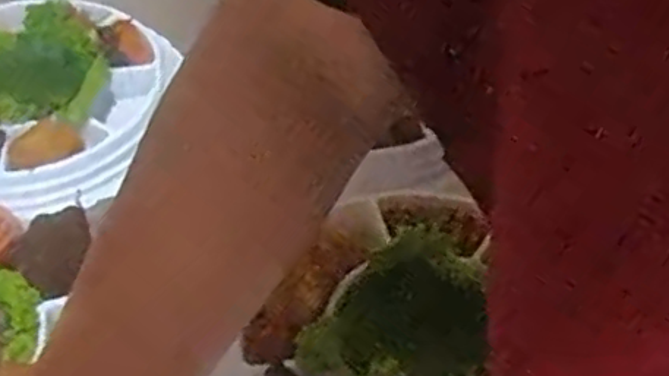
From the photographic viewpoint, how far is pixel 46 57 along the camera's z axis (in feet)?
1.91

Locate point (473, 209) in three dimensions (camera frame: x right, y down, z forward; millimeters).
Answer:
(80, 13, 493)

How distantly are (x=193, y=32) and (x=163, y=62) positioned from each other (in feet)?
0.49

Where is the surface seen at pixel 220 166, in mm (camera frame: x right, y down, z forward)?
(-47, -9, 334)

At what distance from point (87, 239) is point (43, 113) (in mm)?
115

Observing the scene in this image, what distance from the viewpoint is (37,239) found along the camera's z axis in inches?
17.97

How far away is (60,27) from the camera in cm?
59.2

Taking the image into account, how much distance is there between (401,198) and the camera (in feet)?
1.60

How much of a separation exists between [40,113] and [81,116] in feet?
0.09

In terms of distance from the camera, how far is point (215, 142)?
33.2cm

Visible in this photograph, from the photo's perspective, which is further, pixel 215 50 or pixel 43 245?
pixel 43 245

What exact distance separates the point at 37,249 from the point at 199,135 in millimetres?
180

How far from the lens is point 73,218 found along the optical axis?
46.1 centimetres

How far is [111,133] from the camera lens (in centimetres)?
52.9

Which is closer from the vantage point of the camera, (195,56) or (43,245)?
(195,56)

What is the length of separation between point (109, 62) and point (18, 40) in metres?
0.08

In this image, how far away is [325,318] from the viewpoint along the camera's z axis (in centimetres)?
42.9

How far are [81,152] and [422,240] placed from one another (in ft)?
0.74

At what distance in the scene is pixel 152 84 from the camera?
1.879 feet

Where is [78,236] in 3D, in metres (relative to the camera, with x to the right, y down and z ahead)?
(-0.148, 0.028, 0.459)
